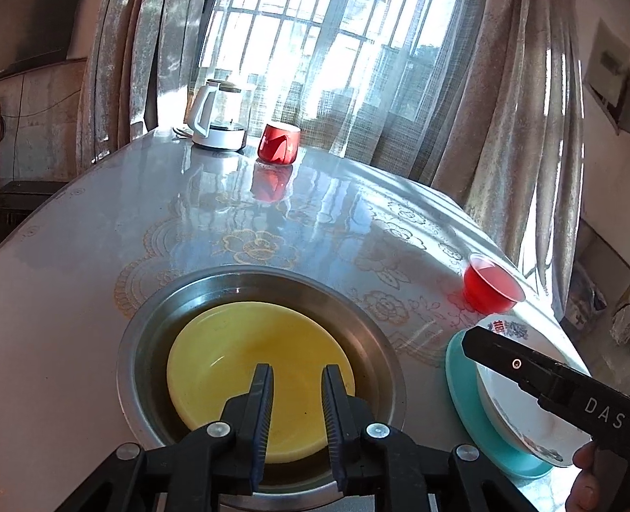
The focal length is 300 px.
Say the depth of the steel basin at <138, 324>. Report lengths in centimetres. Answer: 15.1 cm
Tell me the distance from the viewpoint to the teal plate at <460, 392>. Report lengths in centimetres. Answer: 23.3 cm
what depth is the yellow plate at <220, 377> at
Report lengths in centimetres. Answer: 18.6 cm
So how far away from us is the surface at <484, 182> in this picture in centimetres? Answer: 99.0 cm
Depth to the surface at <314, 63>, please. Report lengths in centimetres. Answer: 97.5 cm
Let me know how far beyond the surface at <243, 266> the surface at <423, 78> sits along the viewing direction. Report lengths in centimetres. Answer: 79.2 cm
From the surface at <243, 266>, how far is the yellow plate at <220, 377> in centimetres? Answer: 8.7 cm
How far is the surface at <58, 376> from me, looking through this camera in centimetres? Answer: 14.3 cm
